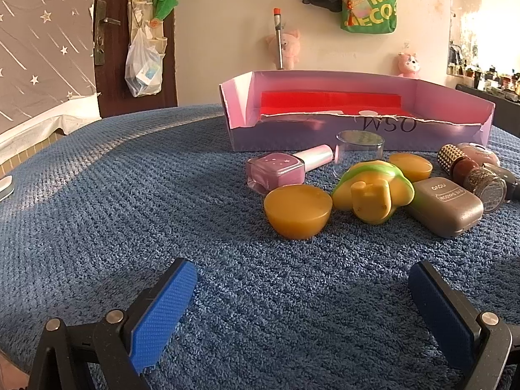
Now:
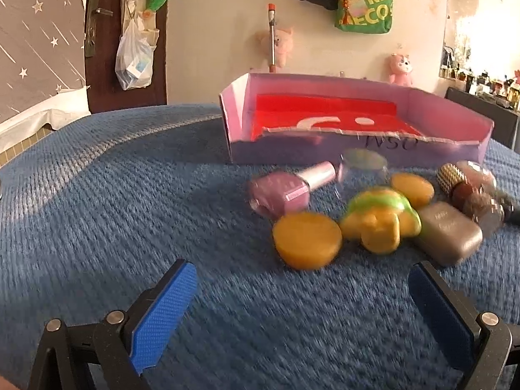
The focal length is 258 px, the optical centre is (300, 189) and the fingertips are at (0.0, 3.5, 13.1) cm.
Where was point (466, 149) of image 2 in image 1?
[468, 131]
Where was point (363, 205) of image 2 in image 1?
[354, 175]
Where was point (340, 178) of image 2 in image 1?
[337, 160]
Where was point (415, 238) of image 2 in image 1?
[409, 207]
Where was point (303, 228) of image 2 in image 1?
[294, 197]
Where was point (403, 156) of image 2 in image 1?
[402, 138]
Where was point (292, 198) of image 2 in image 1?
[286, 173]
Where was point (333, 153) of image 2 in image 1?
[330, 136]
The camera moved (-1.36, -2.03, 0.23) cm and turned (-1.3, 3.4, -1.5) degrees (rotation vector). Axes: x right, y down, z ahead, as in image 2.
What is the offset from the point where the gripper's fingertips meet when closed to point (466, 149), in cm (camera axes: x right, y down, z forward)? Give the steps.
In image 1: (468, 131)
Lens distortion: too large to triangulate
Depth ≈ 25.3 cm
Right of the camera ≈ 19.4 cm
Down from the camera ≈ -4.6 cm
From the fingertips = (right, down, depth) - fingertips = (19.4, -4.6, 25.3) - (0.0, 3.5, 13.1) = (19.4, -8.1, 12.2) cm
Between the fingers? no
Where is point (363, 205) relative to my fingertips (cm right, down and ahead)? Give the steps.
In image 1: (354, 175)
Lens distortion: small
Corrected for the turn = (354, 175) rotated by (1.3, -3.4, 1.5) degrees = (339, 171)
Parallax in y = 171 - 205 = -34 px
Pixels from centre = 171 - 189 = -18 px
Depth = (focal length × move down - pixels from centre × move ahead) / parallax = (258 × (-2.03) - (-18) × 0.23) / (-34) = (-523.74 - (-4.14)) / (-34) = -519.6 / (-34) = 15.3 cm
Right of the camera = (x - centre x) × depth / focal length = (363 - 300) × 15.3 / 258 = 3.7 cm
Down from the camera = (y - centre y) × depth / focal length = (205 - 189) × 15.3 / 258 = 0.9 cm
From the fingertips = (right, down, depth) - fingertips = (3.7, 0.9, 15.3) - (0.0, 3.5, 13.1) = (3.7, -2.6, 2.2) cm
Between the fingers? no
